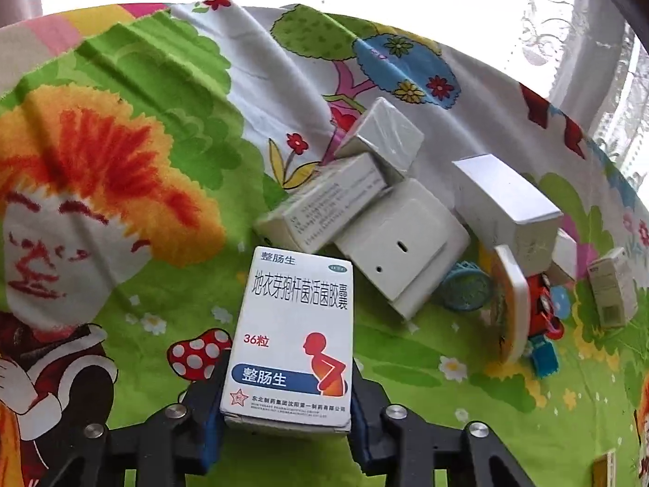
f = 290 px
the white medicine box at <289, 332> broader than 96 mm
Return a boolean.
false
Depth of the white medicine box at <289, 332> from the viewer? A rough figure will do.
Approximately 10 cm.
